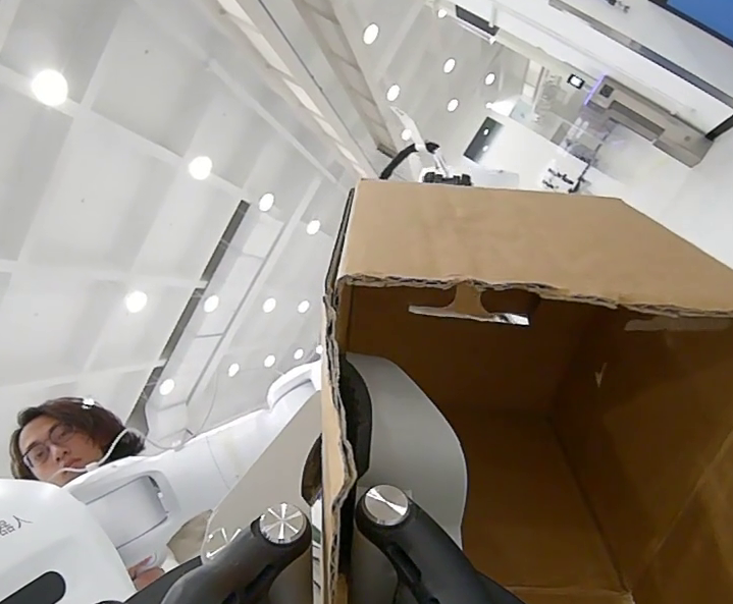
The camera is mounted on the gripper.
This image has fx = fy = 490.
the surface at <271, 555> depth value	0.08m.
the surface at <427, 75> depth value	5.86m.
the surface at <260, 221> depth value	5.18m.
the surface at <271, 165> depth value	4.99m.
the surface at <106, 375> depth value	4.26m.
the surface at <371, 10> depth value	4.77m.
